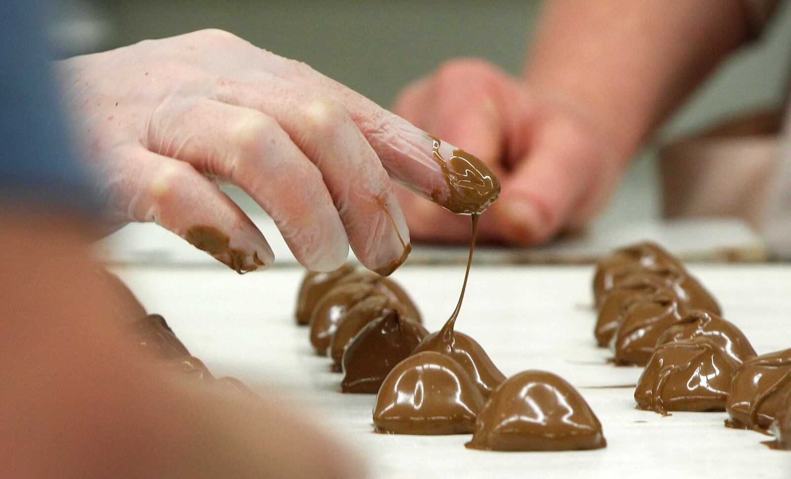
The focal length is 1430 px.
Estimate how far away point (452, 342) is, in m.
0.382
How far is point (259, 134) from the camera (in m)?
0.364
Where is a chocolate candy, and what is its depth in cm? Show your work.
Position in the image: (537, 416)
Edge pixels: (478, 416), (597, 418)
Apparent span = sqrt((597 - 478)^2 + (418 - 416)^2) = 119 px
Physical span: about 2.8 cm
Distance from the camera = focal length * physical span / apparent span = 1430 * 2.8 / 119 = 33.6 cm
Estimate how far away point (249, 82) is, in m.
0.384
